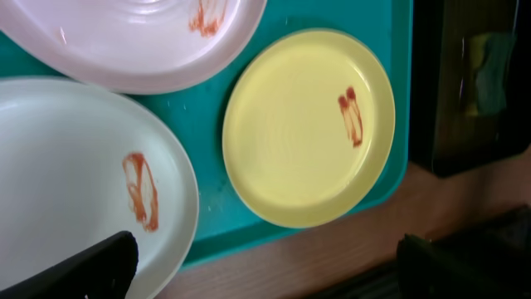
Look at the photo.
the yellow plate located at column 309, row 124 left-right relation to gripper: right
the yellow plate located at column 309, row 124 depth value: 269 millimeters
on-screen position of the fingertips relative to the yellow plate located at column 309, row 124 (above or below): below
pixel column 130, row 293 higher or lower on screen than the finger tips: lower
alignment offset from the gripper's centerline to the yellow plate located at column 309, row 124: 42 millimeters right and 23 millimeters down
